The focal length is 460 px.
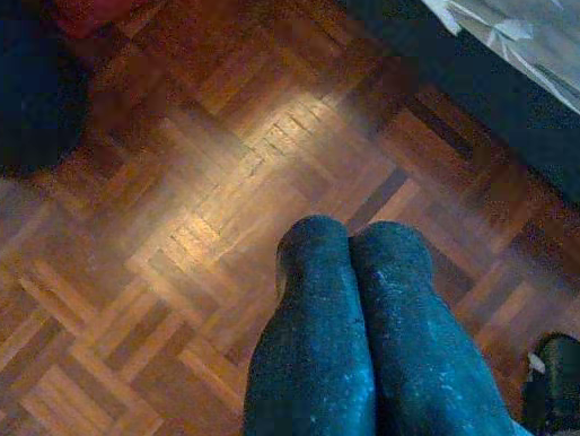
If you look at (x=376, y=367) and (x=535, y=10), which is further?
(x=535, y=10)

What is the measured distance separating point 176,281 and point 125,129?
0.796 ft

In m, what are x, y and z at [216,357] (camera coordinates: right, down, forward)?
(-0.107, 0.202, 0.663)

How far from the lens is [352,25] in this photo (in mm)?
679

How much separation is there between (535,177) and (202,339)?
0.538 meters

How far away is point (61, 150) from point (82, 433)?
41.2cm

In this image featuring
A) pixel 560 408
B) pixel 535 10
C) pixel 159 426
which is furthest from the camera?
pixel 159 426

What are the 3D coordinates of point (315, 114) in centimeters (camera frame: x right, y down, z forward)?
(3.8, -15.3, 67.4)

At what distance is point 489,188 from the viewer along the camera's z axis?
0.645 m

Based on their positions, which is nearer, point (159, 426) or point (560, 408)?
point (560, 408)

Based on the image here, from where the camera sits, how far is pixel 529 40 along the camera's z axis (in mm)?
415

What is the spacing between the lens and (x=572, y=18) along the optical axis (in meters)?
0.367

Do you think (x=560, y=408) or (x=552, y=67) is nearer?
(x=552, y=67)

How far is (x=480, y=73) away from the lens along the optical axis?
0.516 meters

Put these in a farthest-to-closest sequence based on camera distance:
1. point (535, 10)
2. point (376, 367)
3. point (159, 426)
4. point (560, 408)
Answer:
point (159, 426), point (560, 408), point (535, 10), point (376, 367)

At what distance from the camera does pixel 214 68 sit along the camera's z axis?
2.268 ft

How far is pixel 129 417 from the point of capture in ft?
2.193

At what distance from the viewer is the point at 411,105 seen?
66.3 cm

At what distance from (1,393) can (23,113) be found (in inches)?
16.79

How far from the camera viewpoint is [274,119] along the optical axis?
67.9cm

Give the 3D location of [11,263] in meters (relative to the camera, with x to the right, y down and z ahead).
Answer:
(-0.419, 0.069, 0.703)

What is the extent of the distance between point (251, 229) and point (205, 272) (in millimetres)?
91

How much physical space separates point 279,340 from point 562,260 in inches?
27.23
